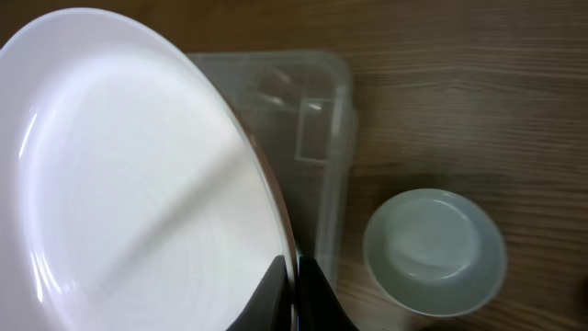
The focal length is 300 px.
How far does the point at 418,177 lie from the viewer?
320 mm

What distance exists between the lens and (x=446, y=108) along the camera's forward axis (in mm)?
307

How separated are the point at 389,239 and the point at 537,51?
232 millimetres

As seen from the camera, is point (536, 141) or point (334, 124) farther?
point (334, 124)

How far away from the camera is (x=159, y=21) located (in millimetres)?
469

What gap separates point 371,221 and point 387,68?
0.171m

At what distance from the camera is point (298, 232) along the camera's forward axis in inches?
14.89

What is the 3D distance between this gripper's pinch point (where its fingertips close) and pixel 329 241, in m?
0.278

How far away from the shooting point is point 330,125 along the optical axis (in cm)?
35.8

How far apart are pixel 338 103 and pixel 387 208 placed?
0.133 metres

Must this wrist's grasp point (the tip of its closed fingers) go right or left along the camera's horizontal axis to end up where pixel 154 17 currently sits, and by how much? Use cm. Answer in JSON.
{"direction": "left", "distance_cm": 21.8}

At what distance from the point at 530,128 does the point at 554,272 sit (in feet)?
0.445

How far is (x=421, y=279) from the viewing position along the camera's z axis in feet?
1.048

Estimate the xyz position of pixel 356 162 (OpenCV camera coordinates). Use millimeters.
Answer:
(76, -2, 347)

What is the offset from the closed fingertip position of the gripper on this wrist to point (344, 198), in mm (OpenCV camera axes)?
(64, 5, 259)

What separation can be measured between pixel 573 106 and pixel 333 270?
0.943 feet

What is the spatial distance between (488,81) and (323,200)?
0.212 m

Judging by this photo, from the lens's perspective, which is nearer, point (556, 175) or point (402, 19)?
point (556, 175)

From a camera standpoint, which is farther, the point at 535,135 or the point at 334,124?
the point at 334,124

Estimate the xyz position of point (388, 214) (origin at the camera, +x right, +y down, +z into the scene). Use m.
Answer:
(0.108, 0.056, 0.332)

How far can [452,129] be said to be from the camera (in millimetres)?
305

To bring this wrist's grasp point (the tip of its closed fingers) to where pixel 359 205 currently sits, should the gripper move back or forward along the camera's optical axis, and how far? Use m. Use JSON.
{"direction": "forward", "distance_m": 0.252}

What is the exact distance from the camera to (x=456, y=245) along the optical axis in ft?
1.004

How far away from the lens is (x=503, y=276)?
28.7 cm

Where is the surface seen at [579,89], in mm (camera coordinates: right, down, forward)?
(256, -67, 264)
